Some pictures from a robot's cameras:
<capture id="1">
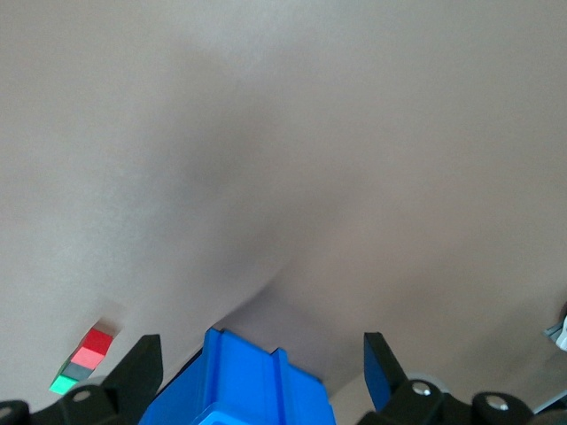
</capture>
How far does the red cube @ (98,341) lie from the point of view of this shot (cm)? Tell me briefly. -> Depth: 49.2 centimeters.
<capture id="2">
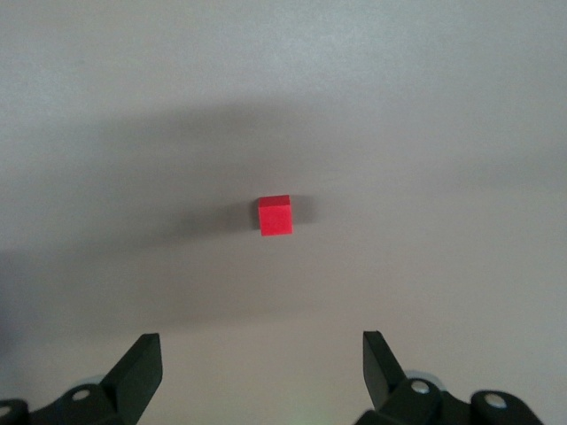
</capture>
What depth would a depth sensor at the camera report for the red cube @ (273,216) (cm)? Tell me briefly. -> Approximately 37.4 centimeters.
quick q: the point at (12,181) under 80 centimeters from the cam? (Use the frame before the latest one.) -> Yep
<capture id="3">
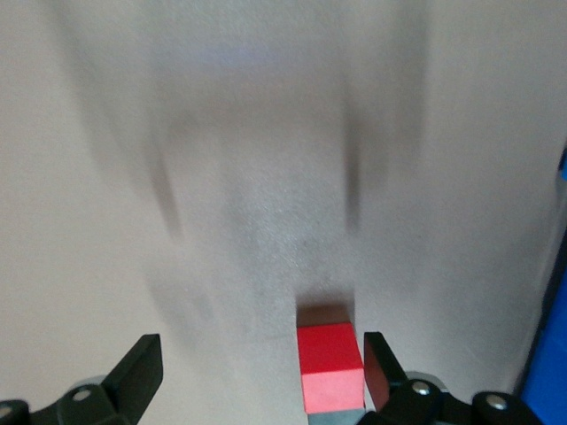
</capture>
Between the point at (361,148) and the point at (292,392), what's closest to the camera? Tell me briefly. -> the point at (361,148)
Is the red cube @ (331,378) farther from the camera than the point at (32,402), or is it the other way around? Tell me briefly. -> The point at (32,402) is the farther one.
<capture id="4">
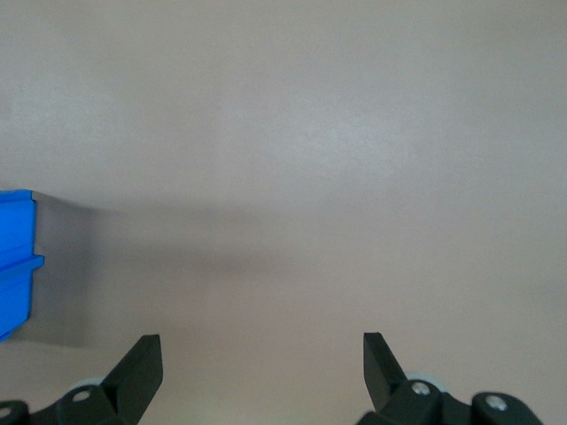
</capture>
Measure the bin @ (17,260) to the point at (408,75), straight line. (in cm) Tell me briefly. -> Approximately 72.2 centimeters.
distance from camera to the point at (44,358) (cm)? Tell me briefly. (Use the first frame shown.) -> It's 52.1 centimeters away.
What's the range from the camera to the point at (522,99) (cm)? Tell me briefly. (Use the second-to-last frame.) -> Around 15.6 centimeters.
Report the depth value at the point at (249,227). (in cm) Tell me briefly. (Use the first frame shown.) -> Depth: 45.3 centimeters.
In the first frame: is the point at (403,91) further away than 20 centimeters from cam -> Yep
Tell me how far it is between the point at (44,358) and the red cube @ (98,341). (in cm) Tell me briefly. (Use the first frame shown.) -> About 11.0 centimeters, straight-line.
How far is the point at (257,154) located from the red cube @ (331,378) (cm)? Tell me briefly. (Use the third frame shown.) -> Around 12.4 centimeters, point to point.
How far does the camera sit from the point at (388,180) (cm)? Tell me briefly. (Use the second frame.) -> It's 39.8 centimeters away.
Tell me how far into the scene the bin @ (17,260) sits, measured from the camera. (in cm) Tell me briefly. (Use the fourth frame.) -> 56.4 centimeters.
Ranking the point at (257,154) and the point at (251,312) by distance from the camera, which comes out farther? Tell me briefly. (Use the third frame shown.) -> The point at (251,312) is further away.
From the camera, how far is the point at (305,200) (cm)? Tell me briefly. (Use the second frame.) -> About 40.4 centimeters.
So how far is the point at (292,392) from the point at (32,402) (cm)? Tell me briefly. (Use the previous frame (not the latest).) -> Somewhere around 18.4 centimeters.
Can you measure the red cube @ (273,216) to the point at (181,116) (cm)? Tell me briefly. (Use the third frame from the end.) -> roughly 14.6 centimeters
